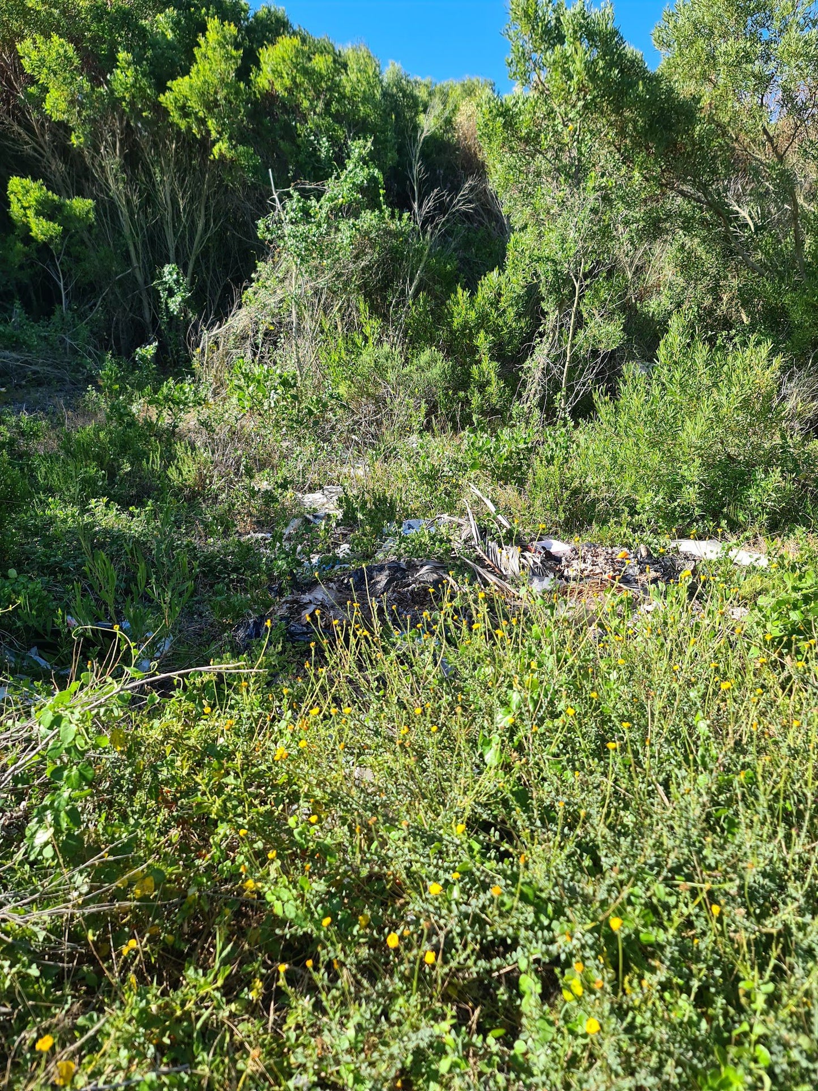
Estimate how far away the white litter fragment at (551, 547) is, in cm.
409.4
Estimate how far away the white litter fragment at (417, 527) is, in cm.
427.3
